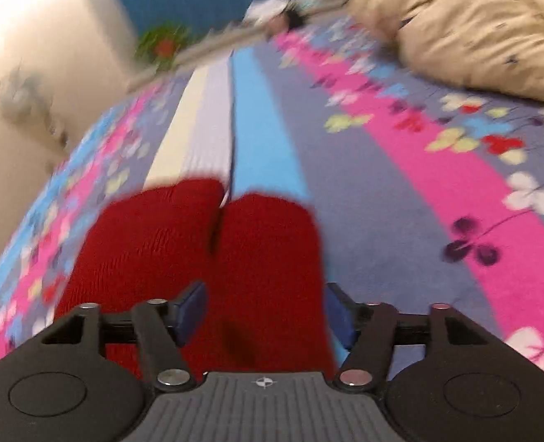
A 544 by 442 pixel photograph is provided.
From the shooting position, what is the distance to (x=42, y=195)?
2.887 ft

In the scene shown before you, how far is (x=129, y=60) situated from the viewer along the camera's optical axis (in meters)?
1.902

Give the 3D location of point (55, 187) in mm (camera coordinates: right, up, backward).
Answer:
(-752, 114, -881)

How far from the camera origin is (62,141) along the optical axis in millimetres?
1829

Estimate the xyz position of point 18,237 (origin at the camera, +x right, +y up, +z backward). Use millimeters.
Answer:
(-752, -54, -694)

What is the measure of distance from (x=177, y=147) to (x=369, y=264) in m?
0.545

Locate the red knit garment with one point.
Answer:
[203,260]

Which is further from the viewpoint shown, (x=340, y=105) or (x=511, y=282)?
(x=340, y=105)

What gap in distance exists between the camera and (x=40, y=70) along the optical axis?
4.578ft

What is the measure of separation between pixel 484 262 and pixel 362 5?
63.2 cm

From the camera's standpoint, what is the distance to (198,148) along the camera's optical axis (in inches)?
24.82

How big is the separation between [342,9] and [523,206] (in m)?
1.961

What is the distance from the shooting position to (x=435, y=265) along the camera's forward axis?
0.834 feet

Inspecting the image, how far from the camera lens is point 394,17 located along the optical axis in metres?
0.520

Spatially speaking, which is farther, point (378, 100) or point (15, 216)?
point (15, 216)

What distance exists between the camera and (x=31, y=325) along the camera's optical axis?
380 mm

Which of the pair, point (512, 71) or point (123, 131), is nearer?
point (512, 71)

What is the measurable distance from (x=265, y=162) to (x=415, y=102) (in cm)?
29.9
